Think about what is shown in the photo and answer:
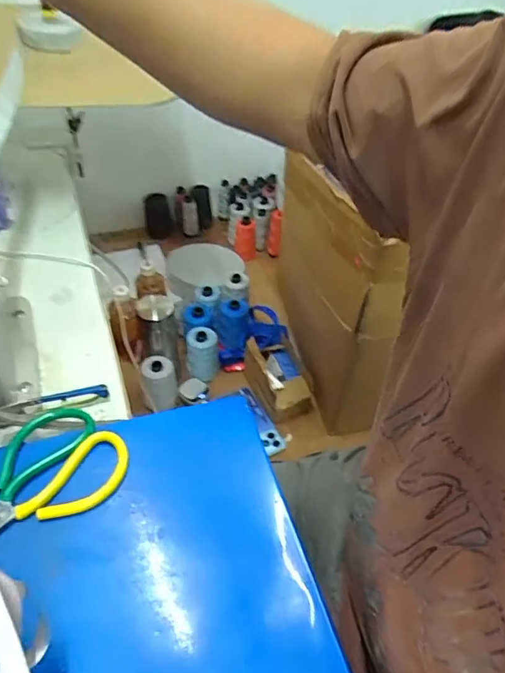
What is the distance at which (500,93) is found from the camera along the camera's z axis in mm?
275

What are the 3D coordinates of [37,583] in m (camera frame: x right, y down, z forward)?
(-0.172, 0.198, 0.379)

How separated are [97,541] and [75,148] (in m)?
0.76

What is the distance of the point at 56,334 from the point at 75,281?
0.10 meters

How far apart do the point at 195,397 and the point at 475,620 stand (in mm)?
777

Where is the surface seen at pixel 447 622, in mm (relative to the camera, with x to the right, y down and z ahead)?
(124, 183, 304)

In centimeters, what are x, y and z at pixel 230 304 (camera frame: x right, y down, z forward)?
(-4.8, -6.8, 108.3)

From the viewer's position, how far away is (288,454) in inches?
37.96

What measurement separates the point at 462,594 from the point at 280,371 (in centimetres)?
76.4

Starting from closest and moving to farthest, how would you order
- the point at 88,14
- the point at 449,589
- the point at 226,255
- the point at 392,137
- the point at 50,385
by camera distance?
the point at 449,589
the point at 392,137
the point at 88,14
the point at 50,385
the point at 226,255

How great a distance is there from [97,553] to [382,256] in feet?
1.60

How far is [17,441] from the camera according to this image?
17.84 inches

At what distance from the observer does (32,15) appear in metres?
0.70

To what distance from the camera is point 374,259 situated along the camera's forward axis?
0.68m

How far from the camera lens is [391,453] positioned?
39.9 centimetres

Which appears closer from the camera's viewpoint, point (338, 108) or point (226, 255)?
point (338, 108)

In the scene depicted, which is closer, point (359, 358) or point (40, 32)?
point (40, 32)

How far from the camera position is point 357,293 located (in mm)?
921

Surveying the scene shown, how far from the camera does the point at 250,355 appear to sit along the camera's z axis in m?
0.97

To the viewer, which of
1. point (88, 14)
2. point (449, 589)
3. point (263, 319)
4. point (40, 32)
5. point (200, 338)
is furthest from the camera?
point (263, 319)

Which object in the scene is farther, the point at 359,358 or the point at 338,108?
the point at 359,358

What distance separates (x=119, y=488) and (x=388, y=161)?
34.7 centimetres

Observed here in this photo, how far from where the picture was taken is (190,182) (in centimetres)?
137.1
